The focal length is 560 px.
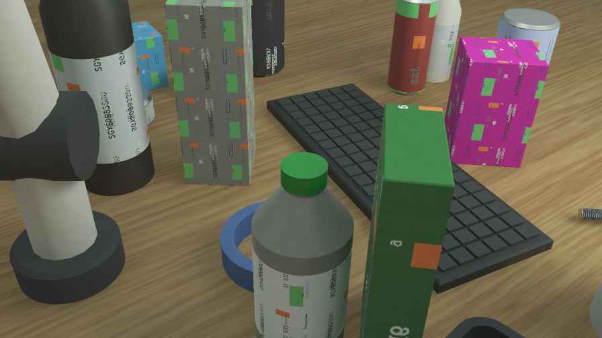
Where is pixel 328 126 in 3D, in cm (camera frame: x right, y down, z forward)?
(3.3, -5.1, 66.7)

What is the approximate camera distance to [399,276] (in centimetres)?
32.9

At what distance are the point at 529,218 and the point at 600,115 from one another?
10.73 inches

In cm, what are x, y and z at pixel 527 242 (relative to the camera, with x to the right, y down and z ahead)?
(20.4, 6.6, 50.7)

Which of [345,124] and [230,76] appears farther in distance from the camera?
[345,124]

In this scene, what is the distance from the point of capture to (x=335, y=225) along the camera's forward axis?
359 millimetres

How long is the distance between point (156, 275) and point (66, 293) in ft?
0.239

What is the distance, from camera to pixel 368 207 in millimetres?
546

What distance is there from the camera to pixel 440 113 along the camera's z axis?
35.3 centimetres

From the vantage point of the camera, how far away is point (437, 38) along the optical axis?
0.774 m

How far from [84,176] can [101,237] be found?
0.260 feet

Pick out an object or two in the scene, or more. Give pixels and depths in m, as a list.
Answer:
- box [493, 100]: 0.588 m
- bottle [302, 255]: 0.350 m

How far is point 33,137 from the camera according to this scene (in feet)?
1.241

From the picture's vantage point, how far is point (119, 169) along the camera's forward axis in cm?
55.9

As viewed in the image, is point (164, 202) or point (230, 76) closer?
point (230, 76)

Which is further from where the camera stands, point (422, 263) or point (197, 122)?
point (197, 122)

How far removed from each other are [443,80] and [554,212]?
0.305m

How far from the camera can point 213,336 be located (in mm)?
431
